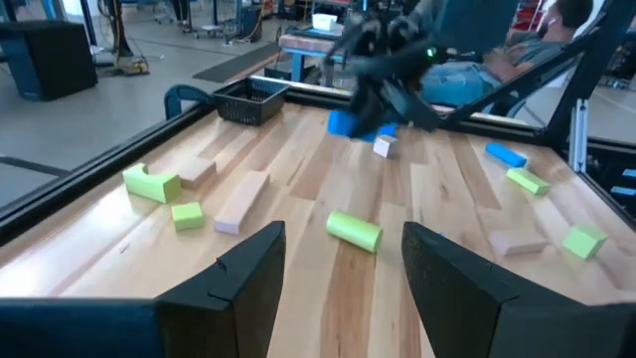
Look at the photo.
<question>How far must the end effector move forward until its tips are level with the tan wood block at (233, 214) (centimetres)? No need to be exact.</question>
<answer>Something like 25 cm.</answer>
<question>How far is the light green cylinder from where the fingertips are (centimetres)? No need to be exact.</question>
<answer>Something like 26 cm.</answer>
<question>To get my fingers lined up with the tan wood block at (233, 214), which way and how far do I move sideways (centimetres)? No need to be exact.</question>
<answer>That's 12 cm left.</answer>
